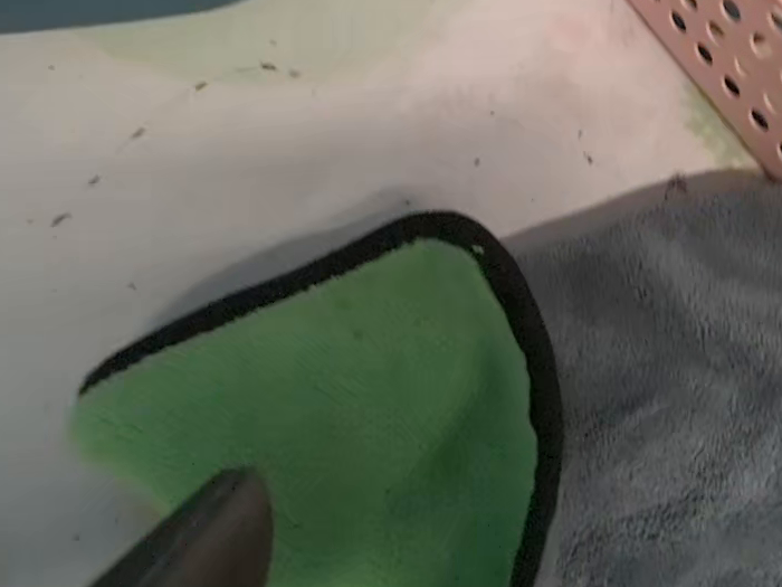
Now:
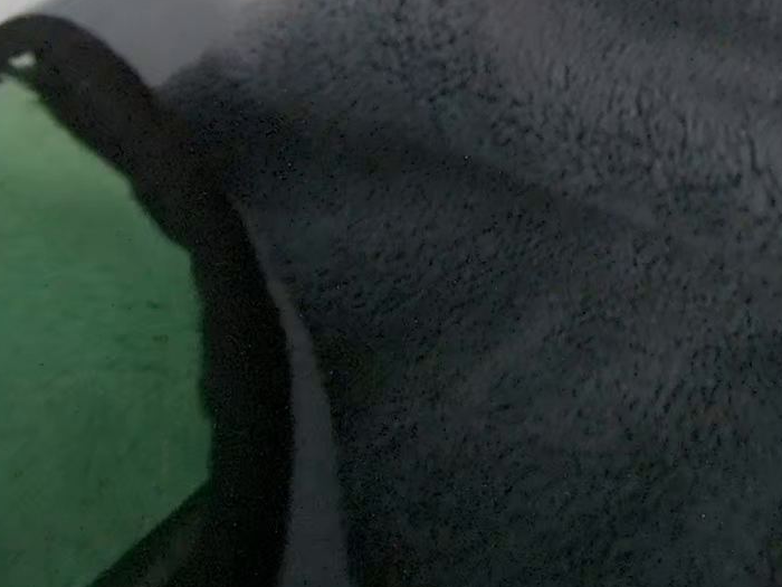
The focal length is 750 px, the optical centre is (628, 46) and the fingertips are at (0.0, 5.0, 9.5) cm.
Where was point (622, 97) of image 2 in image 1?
[711, 305]
